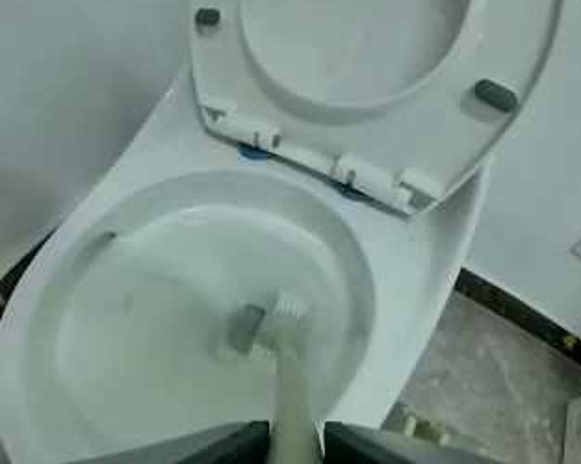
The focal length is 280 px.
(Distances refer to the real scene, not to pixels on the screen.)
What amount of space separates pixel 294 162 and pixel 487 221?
1.759 feet

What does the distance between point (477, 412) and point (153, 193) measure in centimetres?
80.1

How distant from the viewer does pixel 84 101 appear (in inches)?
24.86

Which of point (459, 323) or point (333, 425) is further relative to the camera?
point (459, 323)

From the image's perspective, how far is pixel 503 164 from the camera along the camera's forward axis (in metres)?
0.518

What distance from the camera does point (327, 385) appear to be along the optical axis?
0.803ft

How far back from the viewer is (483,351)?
61.8cm

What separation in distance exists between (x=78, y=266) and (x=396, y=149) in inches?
14.16

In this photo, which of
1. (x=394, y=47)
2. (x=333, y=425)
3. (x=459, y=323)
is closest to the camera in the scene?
(x=333, y=425)

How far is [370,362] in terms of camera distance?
0.633 ft

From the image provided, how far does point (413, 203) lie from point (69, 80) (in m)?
0.812

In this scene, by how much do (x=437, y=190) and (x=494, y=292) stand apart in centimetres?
63.7

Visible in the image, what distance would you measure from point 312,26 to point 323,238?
0.789ft

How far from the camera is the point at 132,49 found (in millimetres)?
688

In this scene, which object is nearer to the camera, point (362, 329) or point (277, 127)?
point (362, 329)

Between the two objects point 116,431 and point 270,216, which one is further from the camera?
point 270,216

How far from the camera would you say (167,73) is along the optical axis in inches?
32.74

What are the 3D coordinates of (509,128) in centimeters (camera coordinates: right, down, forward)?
(18.5, -9.6, 20.4)

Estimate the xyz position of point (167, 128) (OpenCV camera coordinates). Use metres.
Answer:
(-0.164, -0.144, 0.365)

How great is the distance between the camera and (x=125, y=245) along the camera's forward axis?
1.084ft

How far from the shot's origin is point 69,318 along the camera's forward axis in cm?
25.1

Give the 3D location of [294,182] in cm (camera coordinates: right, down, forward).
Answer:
(0.4, -5.9, 33.7)

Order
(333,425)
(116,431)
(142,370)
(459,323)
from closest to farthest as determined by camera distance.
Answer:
(333,425), (116,431), (142,370), (459,323)
